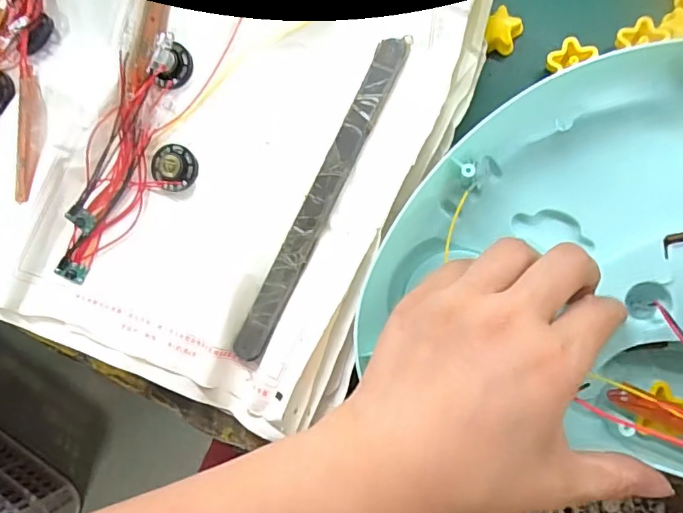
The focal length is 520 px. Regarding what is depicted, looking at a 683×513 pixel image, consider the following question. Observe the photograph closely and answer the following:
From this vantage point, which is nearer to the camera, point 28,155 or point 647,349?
point 647,349

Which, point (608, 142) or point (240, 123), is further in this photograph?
point (240, 123)

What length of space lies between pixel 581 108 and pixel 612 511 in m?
0.212

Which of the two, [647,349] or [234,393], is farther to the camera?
[234,393]

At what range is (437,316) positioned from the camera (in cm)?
20.6

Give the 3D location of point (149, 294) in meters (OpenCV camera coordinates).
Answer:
(-0.116, 0.023, 0.312)

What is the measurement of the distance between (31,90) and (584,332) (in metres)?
0.324

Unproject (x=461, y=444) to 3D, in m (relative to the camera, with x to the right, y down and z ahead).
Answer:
(0.042, 0.066, 0.183)

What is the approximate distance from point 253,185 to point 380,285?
0.110 metres

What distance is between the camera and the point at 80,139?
1.006 ft

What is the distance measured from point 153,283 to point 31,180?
94mm

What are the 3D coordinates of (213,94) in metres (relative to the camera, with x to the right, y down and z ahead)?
(-0.078, -0.099, 0.315)

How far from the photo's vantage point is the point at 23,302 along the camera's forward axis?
30.1cm

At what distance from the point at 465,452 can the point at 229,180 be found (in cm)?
20.4

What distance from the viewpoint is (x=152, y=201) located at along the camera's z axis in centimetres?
31.5

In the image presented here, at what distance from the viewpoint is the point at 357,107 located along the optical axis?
0.298 metres

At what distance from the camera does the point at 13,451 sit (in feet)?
3.477

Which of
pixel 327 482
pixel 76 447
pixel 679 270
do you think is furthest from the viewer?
pixel 76 447

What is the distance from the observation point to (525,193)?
0.854 feet

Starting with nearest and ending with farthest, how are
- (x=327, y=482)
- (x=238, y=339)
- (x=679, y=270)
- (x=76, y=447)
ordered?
(x=327, y=482) → (x=679, y=270) → (x=238, y=339) → (x=76, y=447)

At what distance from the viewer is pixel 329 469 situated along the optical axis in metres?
0.187

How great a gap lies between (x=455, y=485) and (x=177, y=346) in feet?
0.621

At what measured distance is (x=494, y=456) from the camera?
0.181 m
